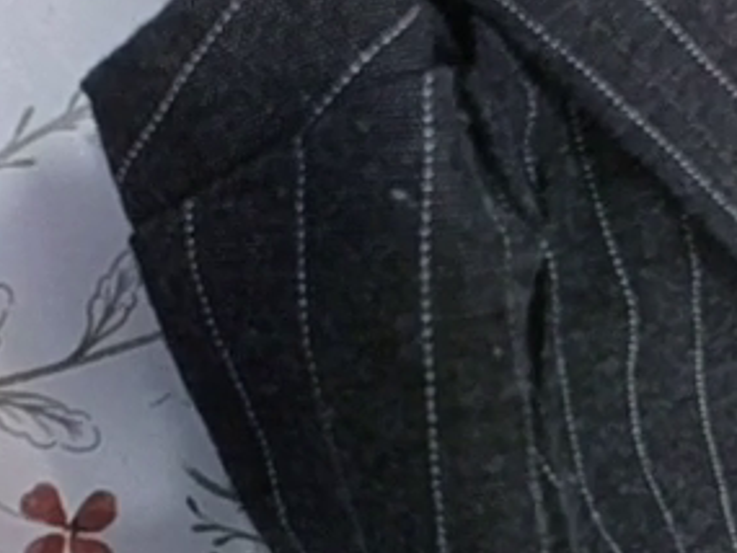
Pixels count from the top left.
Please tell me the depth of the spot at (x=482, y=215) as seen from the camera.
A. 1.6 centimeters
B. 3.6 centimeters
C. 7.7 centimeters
C
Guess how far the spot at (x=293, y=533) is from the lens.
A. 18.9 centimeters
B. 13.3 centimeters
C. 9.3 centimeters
C
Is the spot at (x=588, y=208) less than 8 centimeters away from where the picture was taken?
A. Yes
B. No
B
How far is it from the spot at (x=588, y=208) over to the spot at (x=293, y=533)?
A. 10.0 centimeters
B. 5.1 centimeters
B
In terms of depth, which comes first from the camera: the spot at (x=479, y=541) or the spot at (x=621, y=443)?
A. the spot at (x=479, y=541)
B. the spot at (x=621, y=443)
A
